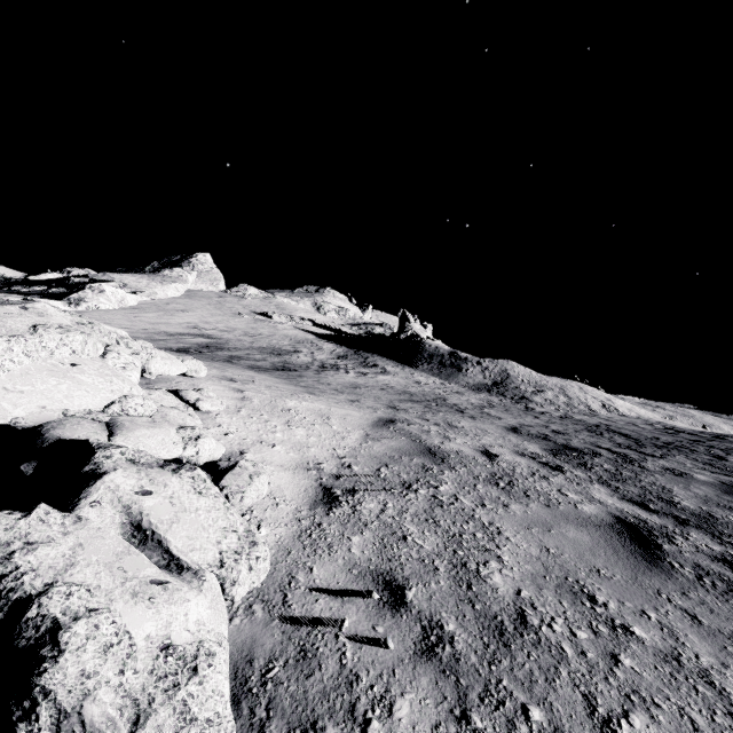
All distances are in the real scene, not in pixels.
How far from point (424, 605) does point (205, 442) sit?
2096 mm

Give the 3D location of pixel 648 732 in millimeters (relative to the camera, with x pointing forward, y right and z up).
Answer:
(1708, 1316, -1705)

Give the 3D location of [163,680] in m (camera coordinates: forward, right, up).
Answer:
(1.38, -0.77, -1.19)

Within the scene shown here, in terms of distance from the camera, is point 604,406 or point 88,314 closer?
point 88,314

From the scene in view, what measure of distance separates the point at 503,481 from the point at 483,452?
132 cm

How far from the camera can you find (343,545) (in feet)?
9.36

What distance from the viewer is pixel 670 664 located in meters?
2.11

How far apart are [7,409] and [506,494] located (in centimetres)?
462

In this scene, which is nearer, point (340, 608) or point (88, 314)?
point (340, 608)

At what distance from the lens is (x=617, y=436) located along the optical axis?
433 inches

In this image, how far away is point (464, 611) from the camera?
233 cm

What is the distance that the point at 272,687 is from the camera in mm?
1688

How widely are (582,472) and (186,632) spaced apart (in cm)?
623

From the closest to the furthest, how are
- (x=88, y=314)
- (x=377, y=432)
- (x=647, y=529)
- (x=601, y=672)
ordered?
(x=601, y=672) < (x=647, y=529) < (x=377, y=432) < (x=88, y=314)

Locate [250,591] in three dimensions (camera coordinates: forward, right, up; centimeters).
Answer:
(226, -72, -139)

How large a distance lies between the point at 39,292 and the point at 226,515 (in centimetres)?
3790

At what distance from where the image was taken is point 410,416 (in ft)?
27.1

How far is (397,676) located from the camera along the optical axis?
1.83 meters

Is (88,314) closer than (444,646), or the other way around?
(444,646)

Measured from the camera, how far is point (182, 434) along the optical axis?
310 centimetres

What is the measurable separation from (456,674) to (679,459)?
9.12m

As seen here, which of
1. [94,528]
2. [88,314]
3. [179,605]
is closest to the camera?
[179,605]

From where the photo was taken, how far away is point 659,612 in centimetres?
256
